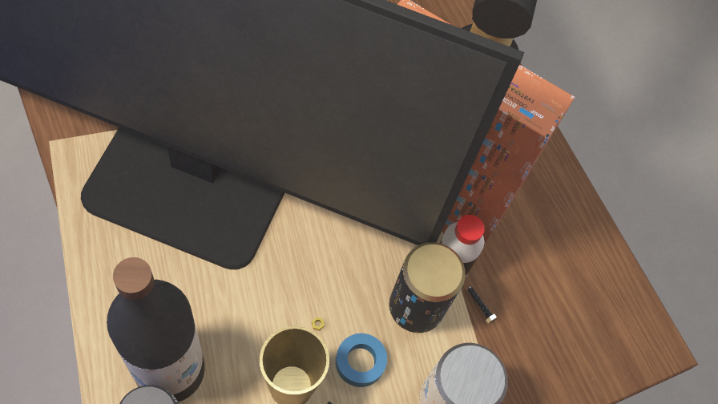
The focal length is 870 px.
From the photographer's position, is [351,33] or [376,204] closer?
[351,33]

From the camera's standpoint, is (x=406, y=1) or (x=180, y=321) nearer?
(x=180, y=321)

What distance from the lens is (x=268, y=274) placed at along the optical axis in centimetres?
101.8

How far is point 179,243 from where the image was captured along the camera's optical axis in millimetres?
1013

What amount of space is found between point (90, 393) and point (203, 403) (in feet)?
0.402

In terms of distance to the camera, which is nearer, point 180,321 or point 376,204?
point 180,321

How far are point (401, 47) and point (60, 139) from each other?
566 millimetres

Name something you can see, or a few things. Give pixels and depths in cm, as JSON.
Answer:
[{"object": "cup", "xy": [293, 364], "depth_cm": 96.4}, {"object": "bolt", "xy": [482, 305], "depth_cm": 102.1}, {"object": "monitor", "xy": [263, 111], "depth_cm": 82.9}, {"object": "bottle", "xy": [155, 330], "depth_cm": 75.4}]

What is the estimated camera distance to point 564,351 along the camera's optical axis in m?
1.016

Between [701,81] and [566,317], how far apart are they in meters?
1.380

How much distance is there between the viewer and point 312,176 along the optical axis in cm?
91.0

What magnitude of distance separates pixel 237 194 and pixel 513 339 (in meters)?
0.368

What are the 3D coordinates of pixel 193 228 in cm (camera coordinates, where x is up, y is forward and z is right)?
(-3.1, 102.2, -19.4)

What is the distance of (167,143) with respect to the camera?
0.974 meters

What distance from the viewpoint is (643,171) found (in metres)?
2.062

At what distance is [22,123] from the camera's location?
1.956 m

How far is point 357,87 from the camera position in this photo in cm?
73.4

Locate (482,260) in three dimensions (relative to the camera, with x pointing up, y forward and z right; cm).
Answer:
(-7.1, 105.4, 14.9)
